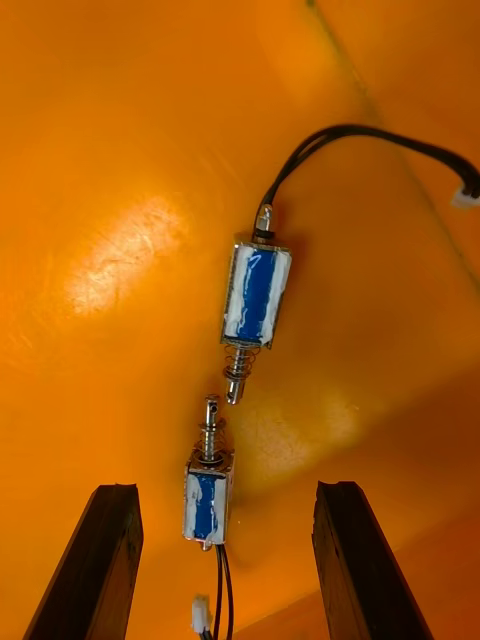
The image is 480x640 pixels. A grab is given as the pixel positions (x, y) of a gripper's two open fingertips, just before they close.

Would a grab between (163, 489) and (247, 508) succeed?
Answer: Yes

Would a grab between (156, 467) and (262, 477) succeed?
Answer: Yes

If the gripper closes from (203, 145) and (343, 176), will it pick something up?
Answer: No

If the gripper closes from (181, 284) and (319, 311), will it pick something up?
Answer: Yes

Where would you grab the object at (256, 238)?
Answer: [[189, 273], [316, 294]]

